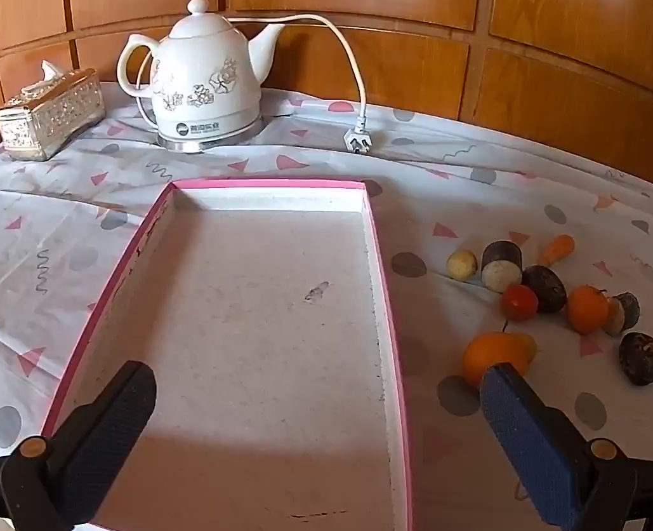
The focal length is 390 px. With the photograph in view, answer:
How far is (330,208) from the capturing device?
0.359 metres

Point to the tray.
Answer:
[388,289]

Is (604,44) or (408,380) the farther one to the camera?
(604,44)

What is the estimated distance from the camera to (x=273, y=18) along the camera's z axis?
487 mm

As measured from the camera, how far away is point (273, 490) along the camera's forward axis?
17.4 centimetres

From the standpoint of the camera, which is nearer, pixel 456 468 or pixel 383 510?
pixel 383 510

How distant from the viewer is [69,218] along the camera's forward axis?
1.136 ft

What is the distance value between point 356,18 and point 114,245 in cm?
42.8

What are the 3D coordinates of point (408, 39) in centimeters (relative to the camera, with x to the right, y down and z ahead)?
(11.5, -30.6, 46.0)

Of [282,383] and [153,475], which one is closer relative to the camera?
[153,475]

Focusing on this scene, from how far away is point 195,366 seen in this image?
22.8 centimetres

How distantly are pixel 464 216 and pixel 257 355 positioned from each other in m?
0.250

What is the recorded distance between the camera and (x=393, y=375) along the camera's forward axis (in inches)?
7.99

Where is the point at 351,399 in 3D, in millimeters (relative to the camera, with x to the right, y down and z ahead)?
(15, 78, 218)

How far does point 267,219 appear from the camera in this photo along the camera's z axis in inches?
13.66

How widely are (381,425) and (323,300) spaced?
103mm

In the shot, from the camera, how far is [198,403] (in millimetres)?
209

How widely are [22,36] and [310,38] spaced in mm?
729
